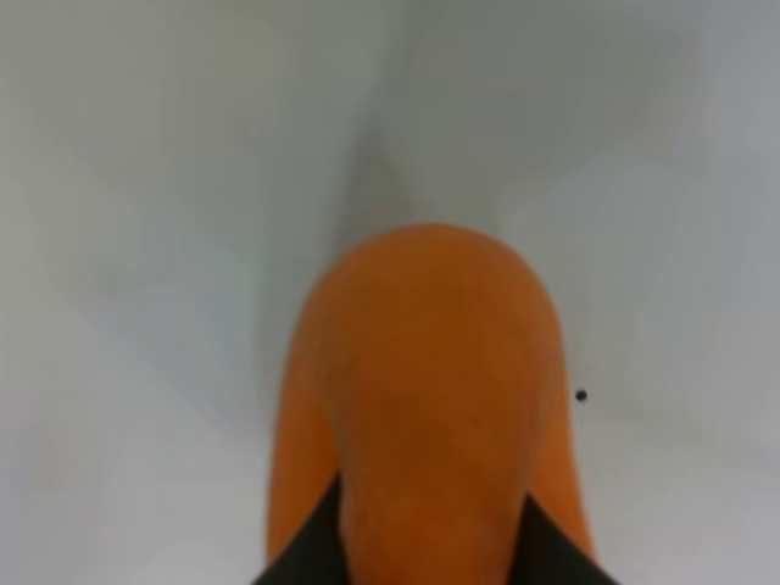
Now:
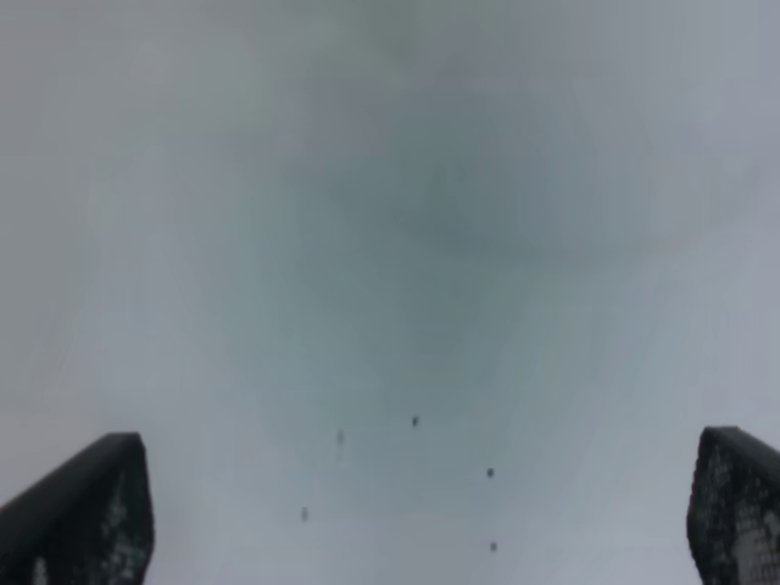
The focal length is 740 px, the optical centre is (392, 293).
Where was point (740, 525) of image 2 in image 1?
on the gripper
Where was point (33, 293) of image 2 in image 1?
out of view
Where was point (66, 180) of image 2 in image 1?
out of view
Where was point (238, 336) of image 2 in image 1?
[180, 94]
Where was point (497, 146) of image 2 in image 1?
out of view
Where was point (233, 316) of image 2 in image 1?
[175, 59]
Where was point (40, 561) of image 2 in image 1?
on the gripper
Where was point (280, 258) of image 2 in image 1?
out of view
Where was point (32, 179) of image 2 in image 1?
out of view
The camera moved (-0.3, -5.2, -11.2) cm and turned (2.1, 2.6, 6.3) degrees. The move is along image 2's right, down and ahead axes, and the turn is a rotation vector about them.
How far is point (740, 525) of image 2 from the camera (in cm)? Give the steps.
In image 1: it moves with the camera, so can't triangulate
Depth by eye ≈ 10.4 cm
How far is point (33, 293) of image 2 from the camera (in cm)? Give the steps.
In image 1: out of view, so can't triangulate
Depth by eye ≈ 29.1 cm
